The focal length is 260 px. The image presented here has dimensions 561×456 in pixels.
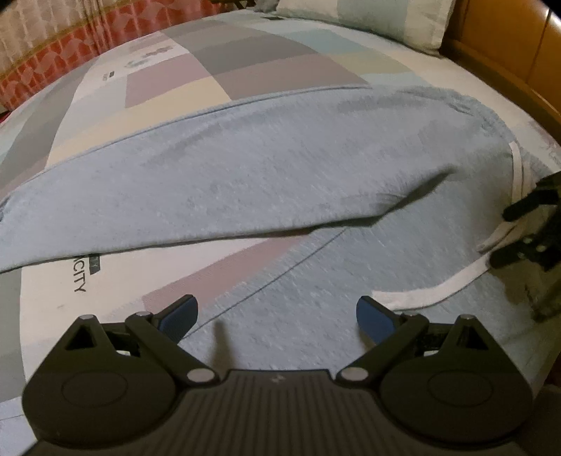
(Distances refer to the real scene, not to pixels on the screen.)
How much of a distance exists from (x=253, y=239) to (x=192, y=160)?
0.126m

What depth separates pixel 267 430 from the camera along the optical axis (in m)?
0.041

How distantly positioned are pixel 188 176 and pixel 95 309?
15.7 centimetres

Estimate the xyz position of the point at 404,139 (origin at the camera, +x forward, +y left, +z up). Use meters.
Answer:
(0.274, -0.153, 0.115)

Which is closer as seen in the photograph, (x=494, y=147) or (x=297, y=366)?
(x=297, y=366)

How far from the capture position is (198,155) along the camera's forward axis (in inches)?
10.61

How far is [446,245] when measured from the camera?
0.621 feet

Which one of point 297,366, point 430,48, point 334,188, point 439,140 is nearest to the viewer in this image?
point 297,366

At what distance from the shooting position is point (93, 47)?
1243 mm

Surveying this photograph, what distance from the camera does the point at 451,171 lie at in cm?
24.0

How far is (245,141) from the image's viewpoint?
0.279 meters

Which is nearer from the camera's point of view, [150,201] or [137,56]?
[150,201]

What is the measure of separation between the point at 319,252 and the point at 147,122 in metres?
0.305

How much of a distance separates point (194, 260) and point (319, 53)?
0.495 m

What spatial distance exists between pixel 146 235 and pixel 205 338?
0.350 feet

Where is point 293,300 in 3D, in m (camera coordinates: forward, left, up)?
(0.178, -0.012, -0.045)

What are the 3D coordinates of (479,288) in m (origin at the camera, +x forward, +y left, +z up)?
(0.173, -0.175, -0.046)

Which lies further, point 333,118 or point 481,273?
point 333,118

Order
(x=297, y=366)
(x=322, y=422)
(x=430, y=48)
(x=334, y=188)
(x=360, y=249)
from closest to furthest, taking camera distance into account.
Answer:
(x=322, y=422) → (x=297, y=366) → (x=360, y=249) → (x=334, y=188) → (x=430, y=48)

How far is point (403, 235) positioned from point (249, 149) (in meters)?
0.178

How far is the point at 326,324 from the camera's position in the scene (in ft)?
0.551

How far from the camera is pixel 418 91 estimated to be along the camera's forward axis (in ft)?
1.142

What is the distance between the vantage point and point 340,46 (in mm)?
480
